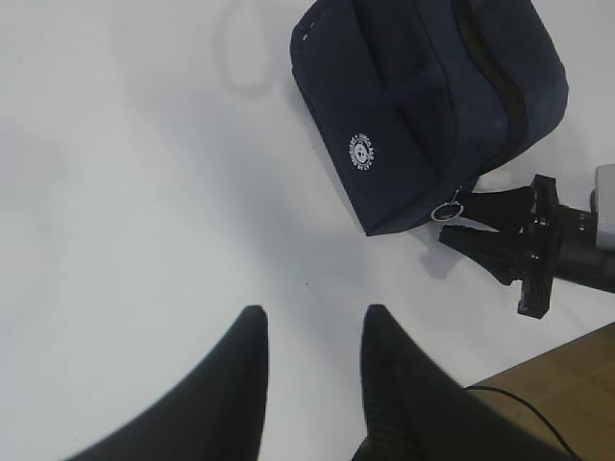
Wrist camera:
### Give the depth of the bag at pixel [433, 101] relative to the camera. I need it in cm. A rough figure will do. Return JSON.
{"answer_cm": 36}

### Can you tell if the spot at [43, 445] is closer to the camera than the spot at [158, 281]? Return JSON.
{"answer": true}

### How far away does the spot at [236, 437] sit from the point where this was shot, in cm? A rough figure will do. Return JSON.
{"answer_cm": 8}

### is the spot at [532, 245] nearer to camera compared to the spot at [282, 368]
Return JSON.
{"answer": true}

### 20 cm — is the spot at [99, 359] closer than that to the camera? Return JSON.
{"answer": false}

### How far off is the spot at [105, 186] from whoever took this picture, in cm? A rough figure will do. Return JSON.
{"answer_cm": 44}

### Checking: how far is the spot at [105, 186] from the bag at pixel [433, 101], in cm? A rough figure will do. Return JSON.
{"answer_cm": 30}

